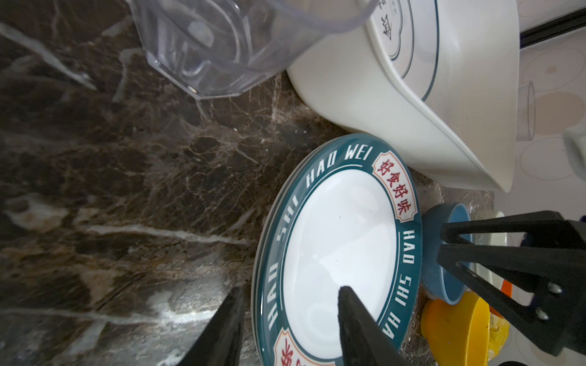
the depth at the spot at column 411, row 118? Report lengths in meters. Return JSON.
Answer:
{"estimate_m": 0.134}
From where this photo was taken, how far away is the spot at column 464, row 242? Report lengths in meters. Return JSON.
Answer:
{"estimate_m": 0.201}
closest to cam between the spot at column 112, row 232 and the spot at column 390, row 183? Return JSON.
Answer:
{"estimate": "spot at column 112, row 232"}
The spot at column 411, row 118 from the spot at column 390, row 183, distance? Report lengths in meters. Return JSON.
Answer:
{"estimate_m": 0.086}
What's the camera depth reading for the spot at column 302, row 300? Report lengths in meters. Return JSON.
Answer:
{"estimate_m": 0.151}
